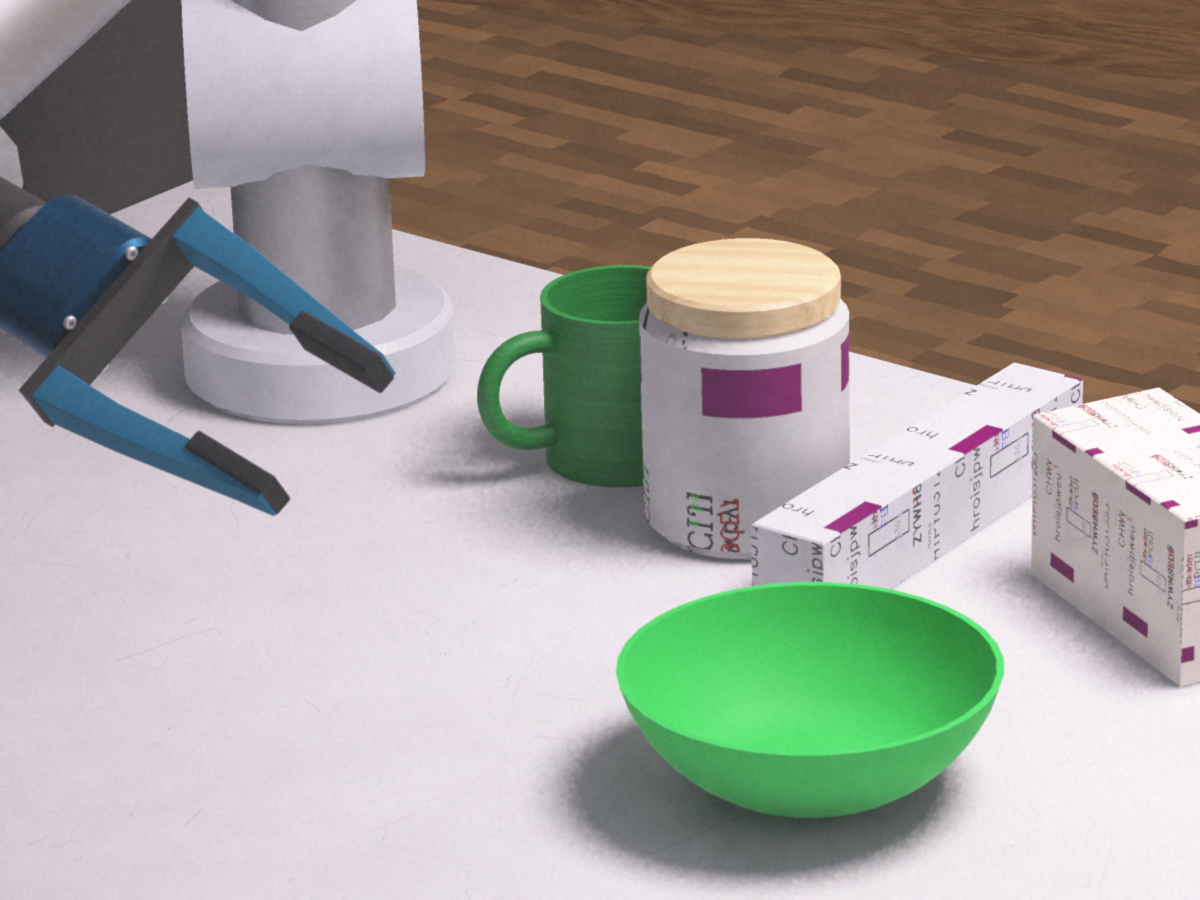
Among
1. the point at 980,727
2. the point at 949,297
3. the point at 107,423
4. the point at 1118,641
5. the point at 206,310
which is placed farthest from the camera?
the point at 949,297

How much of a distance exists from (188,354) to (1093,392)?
1751 mm

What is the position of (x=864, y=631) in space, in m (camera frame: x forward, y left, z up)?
(1.744, -0.105, -0.072)

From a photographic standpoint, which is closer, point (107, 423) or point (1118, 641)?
point (107, 423)

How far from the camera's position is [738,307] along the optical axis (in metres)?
1.837

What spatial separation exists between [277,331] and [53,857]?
0.439 metres

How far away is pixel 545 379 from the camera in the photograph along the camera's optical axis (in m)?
1.965

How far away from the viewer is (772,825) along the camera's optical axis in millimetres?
1667

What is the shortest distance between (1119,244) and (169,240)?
2.499 metres

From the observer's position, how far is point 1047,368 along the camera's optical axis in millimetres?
3751

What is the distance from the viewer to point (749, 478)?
1.863 meters

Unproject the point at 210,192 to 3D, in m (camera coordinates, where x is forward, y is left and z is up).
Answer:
(2.320, 0.205, 0.135)

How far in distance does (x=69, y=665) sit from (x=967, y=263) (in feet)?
7.396

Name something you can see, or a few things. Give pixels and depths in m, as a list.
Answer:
- mug (581,377): 1.941 m
- bowl (810,693): 1.741 m

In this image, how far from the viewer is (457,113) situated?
173.13 inches

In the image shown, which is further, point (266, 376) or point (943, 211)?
point (943, 211)

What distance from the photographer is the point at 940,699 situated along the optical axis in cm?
171.5

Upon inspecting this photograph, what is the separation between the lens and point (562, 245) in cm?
405.2
